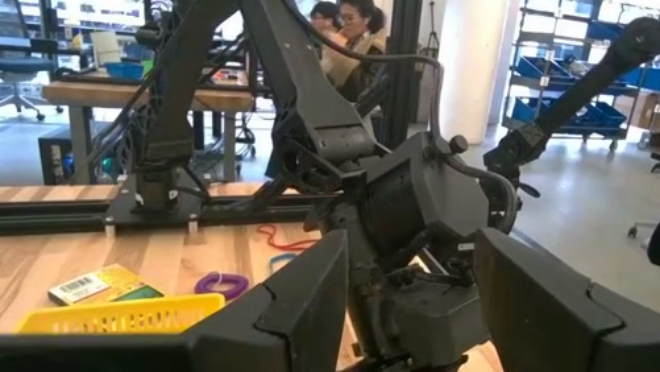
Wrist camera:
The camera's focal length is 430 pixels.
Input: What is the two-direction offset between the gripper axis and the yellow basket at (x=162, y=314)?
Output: left 0.203 m / down 0.192 m
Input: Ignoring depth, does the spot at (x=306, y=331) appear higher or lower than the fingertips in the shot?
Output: lower
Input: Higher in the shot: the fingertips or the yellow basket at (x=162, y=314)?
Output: the fingertips
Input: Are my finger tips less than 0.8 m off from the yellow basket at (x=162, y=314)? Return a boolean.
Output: true
